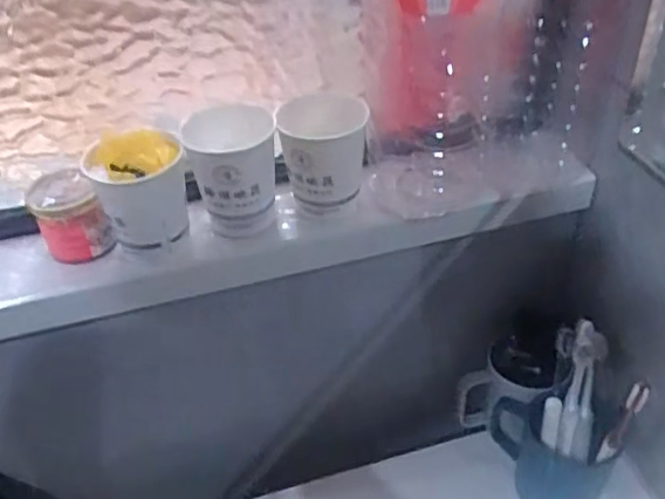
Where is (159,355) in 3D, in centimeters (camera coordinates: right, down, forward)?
(-16.3, 10.0, 63.0)

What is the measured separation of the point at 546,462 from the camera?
0.625 m

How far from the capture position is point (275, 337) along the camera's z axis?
630 millimetres

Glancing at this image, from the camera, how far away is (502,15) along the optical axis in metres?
0.460

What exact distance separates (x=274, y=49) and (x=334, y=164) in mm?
98

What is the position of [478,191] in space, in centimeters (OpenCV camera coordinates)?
(11.6, -4.6, 53.1)

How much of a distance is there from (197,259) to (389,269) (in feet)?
0.553

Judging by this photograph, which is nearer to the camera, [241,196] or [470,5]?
[470,5]

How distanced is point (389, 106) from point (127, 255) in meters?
0.229

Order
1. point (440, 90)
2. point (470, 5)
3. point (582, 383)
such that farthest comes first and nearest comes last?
1. point (582, 383)
2. point (440, 90)
3. point (470, 5)

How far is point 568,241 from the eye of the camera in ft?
2.004

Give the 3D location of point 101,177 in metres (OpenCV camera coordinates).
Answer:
(-0.154, -0.048, 0.444)

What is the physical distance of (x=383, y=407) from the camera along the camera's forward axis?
744 mm

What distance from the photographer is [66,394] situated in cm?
65.0

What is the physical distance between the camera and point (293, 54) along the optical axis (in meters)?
0.516

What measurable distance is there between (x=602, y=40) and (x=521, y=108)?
74 mm

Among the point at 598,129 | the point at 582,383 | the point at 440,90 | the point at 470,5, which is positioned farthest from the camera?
the point at 582,383

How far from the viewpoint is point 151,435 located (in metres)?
0.724

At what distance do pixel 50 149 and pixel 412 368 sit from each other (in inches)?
16.26

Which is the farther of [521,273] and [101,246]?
[521,273]

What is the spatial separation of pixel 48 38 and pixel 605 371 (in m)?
0.519

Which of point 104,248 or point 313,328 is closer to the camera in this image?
point 104,248

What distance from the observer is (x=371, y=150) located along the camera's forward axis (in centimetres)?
54.3
